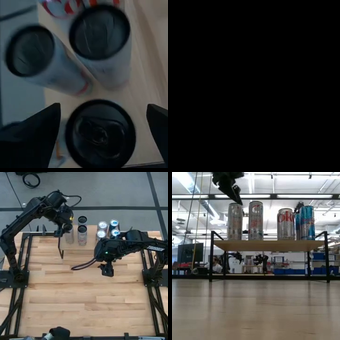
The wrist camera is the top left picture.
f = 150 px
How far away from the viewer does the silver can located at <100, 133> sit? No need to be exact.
Roughly 4 inches.
